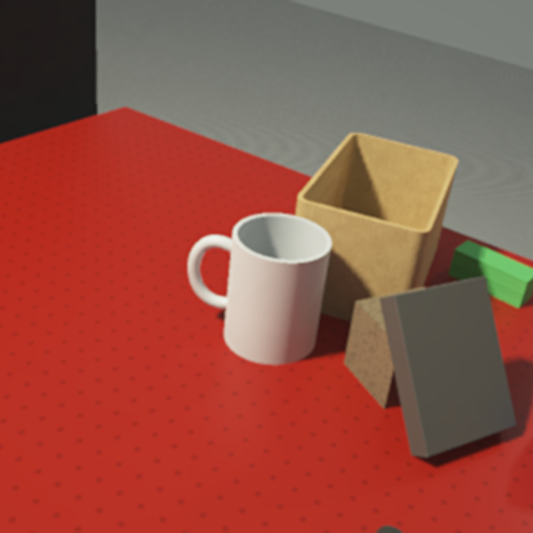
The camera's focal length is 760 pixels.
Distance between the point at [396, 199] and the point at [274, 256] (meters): 0.221 m
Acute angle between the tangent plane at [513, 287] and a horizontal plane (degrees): 90 degrees
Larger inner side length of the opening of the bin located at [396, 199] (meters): 0.185 m
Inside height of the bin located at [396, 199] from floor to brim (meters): 0.102 m
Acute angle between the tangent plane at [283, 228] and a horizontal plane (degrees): 90 degrees
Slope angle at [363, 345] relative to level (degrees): 90 degrees
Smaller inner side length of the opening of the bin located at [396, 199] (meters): 0.111 m
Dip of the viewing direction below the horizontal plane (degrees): 31 degrees
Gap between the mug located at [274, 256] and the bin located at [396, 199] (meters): 0.015 m
